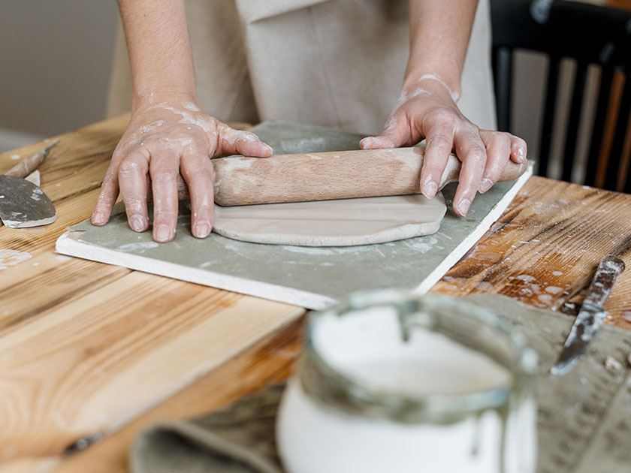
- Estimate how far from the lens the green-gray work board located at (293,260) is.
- From where the picture was taken, the green-gray work board located at (293,260) is about 854 mm away.
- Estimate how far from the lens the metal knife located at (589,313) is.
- From where the picture was taken, the metal knife located at (589,313) is about 795 mm away.
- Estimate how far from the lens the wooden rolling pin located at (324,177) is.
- From where the picture was taken, the wooden rolling pin located at (324,177) is about 929 mm away.
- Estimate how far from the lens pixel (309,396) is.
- From where the picture was taken, pixel (309,396) is about 598 mm away.
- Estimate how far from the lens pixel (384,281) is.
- From where the picture was taken, pixel (384,281) is about 823 mm away.
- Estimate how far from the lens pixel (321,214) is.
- From where the picture was taken, pixel (321,214) is about 924 mm away.
